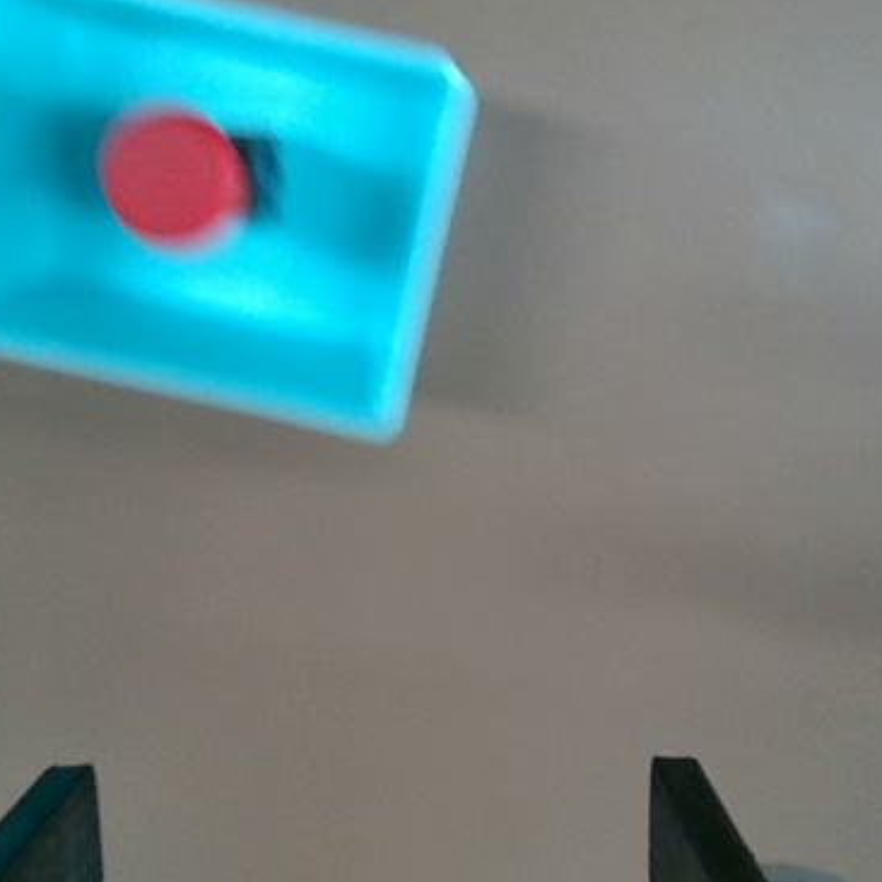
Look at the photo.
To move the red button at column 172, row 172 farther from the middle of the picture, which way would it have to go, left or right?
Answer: Left.
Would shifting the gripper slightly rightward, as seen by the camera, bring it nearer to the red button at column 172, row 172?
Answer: No.
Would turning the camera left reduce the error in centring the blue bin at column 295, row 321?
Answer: Yes.
